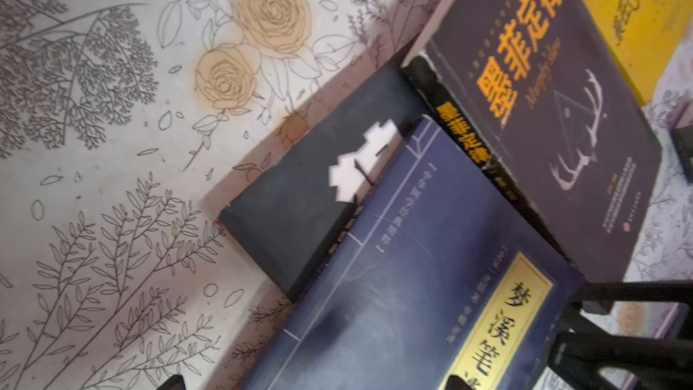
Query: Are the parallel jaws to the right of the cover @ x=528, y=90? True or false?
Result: false
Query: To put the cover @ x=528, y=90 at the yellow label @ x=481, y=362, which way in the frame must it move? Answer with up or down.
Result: down
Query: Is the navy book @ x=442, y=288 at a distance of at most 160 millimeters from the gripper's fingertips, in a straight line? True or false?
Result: true
